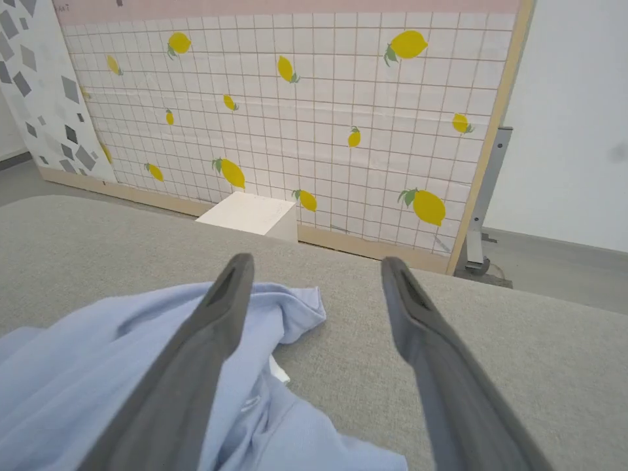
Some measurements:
1. From this vantage point, how far off is pixel (158, 428)? Reply in plain English.
The range from the camera to pixel (158, 428) is 6 centimetres.
2. Estimate how far from the lens pixel (20, 243) is. Reply in plain English.
Along the camera's viewing axis, pixel (20, 243) is 42 centimetres out.
3. Which is closer to where the photo was taken from, pixel (466, 309) or pixel (241, 277)? Reply in plain English.
Of pixel (466, 309) and pixel (241, 277), the one in front from the camera's view is pixel (241, 277).
4. What's the camera depth reading for pixel (518, 140)? Reply in plain English.
The scene depth at pixel (518, 140) is 85 centimetres.
5. What distance separates pixel (518, 140) from pixel (20, 243)? Reply in plain English.
From pixel (518, 140) to pixel (20, 243) it is 106 centimetres.
6. Distance from pixel (466, 309) to pixel (158, 428)? Reply in plain English.
A straight line from pixel (158, 428) to pixel (466, 309) would be 33 centimetres long.
